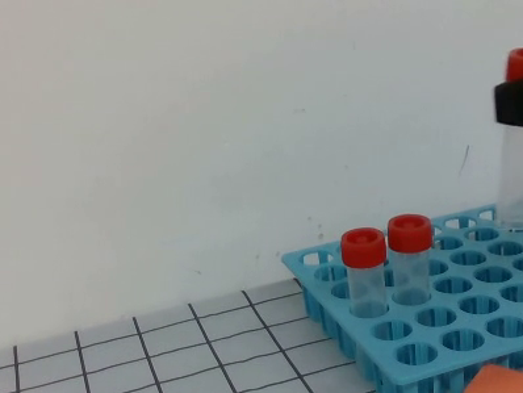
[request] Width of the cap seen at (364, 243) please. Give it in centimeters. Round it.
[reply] 3cm
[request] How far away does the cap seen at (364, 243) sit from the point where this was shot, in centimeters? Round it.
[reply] 51cm
